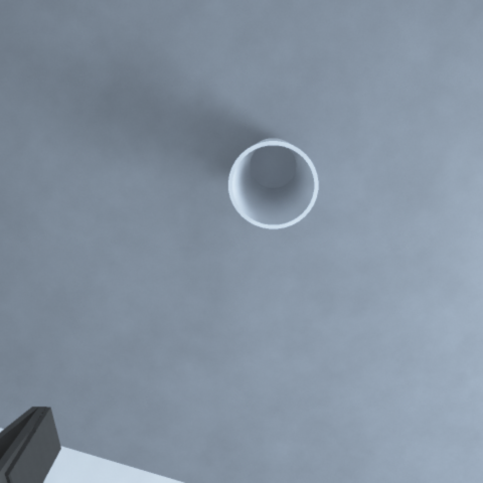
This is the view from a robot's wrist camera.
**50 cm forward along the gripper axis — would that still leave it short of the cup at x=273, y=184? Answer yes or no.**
no

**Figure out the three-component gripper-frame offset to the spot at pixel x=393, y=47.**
right: 8.6 cm, up: 6.7 cm, forward: 35.0 cm

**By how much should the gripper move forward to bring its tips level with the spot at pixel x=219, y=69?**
34.4 cm

